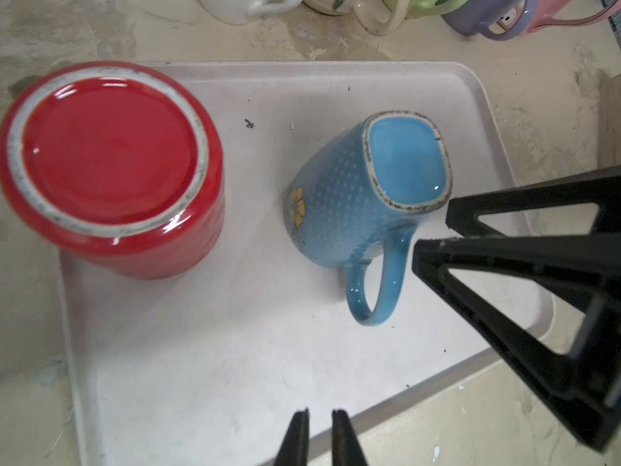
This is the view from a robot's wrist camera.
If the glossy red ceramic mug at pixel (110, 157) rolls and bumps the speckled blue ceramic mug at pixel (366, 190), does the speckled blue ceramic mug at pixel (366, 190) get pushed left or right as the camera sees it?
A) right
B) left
A)
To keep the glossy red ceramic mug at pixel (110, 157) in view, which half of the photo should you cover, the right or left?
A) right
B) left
A)
